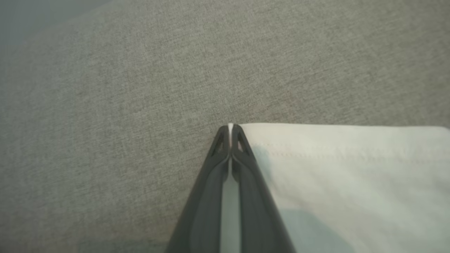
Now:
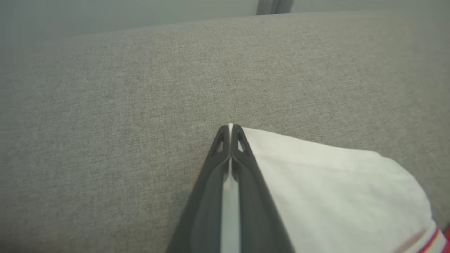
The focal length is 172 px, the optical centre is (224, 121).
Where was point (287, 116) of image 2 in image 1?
[307, 86]
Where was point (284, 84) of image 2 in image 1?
[300, 40]
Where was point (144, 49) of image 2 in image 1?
[116, 25]
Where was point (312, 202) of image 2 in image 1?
[348, 203]
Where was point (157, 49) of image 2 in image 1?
[131, 21]
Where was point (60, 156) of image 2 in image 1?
[45, 171]
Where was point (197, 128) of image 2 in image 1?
[187, 118]
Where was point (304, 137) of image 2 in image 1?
[334, 112]
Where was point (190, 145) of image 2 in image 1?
[180, 142]
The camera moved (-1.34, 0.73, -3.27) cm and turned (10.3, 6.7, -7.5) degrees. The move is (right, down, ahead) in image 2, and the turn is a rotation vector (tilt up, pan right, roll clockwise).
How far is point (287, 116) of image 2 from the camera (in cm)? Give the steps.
Match in image 1: (307, 86)
Lens distortion: small
Corrected for the turn = (307, 86) rotated by (-10.3, -6.7, 7.5) degrees = (284, 127)
Shift in y = 127 − 116 = 11 px
Pixels from centre = 127 − 121 = 6 px
Depth = (focal length × move down − pixels from centre × move ahead) ÷ shift = (172 × 0.73 − 6 × (-3.27)) ÷ 11 = (125.56 − (-19.62)) ÷ 11 = 145.18 ÷ 11 = 13.2 cm
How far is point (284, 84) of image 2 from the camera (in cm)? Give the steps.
Match in image 1: (300, 40)
Lens distortion: small
Corrected for the turn = (300, 40) rotated by (-10.3, -6.7, 7.5) degrees = (280, 86)
Shift in x = 280 − 284 = -4 px, too small to triangulate
Depth ≈ 15.2 cm
